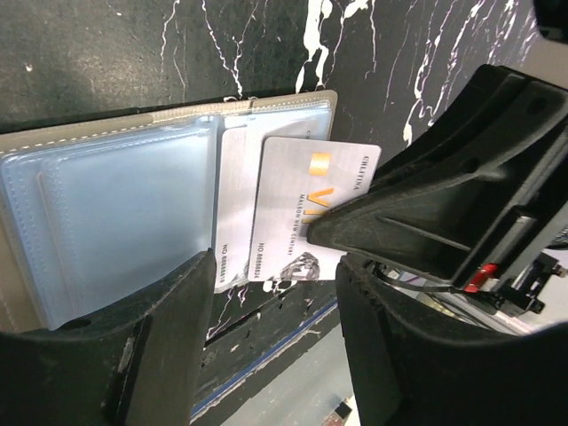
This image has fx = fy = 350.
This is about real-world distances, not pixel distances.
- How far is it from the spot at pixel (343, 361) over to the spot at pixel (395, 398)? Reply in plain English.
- Measured in 3D, the distance from the spot at pixel (343, 361) to the spot at pixel (395, 398) is 21 in.
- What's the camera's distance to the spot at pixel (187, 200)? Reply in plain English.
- The spot at pixel (187, 200) is at a depth of 5 in.
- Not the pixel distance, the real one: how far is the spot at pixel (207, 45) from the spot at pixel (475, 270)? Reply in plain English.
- The vector from the spot at pixel (207, 45) to the spot at pixel (475, 270) has a length of 6 in.
